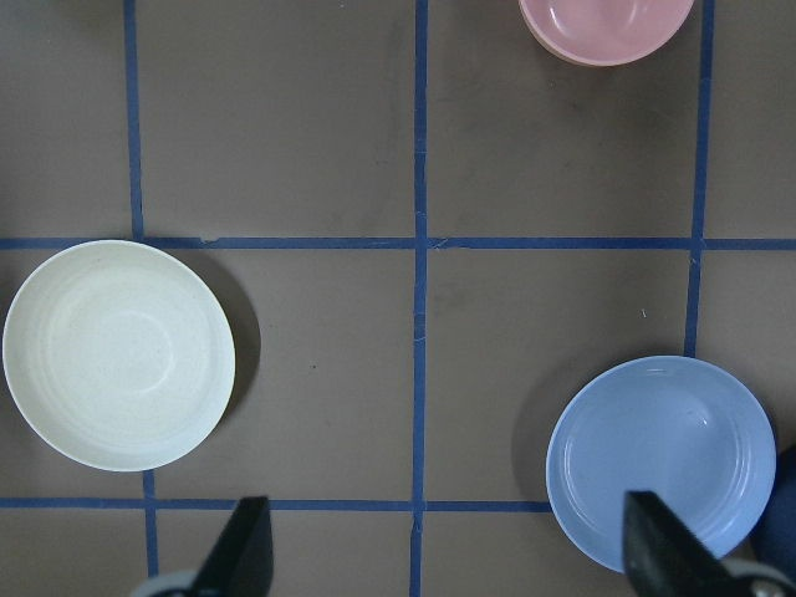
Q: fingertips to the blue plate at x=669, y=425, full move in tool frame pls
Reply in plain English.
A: It's 8.9 inches to the right, 3.7 inches down and 13.6 inches forward.
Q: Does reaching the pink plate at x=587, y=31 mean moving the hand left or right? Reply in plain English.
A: I'm going with right.
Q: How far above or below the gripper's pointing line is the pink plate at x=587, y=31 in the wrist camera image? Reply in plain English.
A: Should be 9.5 inches up.
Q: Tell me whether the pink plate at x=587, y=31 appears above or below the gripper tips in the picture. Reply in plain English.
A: The pink plate at x=587, y=31 appears above the gripper tips in the picture.
